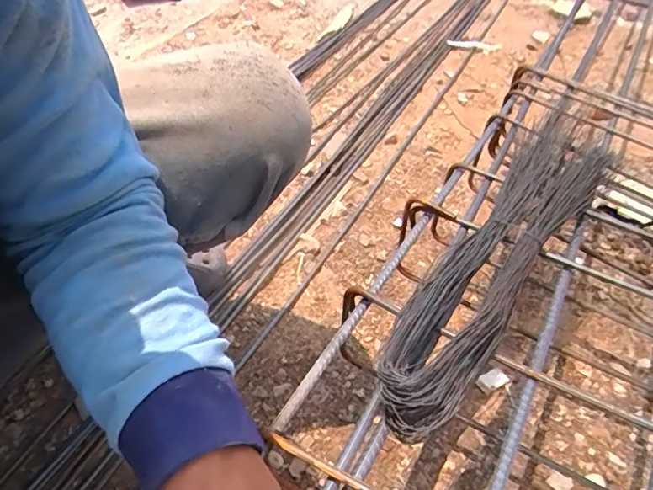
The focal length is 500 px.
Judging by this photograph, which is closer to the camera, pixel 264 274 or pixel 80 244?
pixel 80 244

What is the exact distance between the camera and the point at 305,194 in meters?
0.841

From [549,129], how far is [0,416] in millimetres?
717

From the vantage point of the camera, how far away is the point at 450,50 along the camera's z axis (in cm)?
125.0

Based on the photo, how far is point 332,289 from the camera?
0.699 metres

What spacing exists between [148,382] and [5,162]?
12.7 cm

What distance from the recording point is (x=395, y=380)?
350 mm

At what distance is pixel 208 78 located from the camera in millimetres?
349

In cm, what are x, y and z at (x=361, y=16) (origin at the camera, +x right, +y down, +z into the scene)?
(9.5, -62.1, 136.6)

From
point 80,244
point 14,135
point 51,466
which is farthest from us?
point 51,466

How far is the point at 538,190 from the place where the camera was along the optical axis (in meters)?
0.547

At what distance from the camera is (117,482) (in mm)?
511

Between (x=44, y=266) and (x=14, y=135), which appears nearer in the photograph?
(x=14, y=135)

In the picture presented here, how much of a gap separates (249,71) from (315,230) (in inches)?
17.12

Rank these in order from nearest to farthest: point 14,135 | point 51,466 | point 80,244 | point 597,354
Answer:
1. point 14,135
2. point 80,244
3. point 51,466
4. point 597,354

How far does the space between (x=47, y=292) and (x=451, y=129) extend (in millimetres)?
881

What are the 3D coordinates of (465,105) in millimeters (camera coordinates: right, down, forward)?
(300, -300, 1081)

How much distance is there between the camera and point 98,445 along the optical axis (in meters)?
0.533

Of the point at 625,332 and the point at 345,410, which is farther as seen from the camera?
the point at 625,332

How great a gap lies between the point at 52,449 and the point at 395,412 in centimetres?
39.6

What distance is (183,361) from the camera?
0.248m

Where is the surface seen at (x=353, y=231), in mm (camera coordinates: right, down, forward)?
(41, -20, 783)

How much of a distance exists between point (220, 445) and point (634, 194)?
76.7 cm
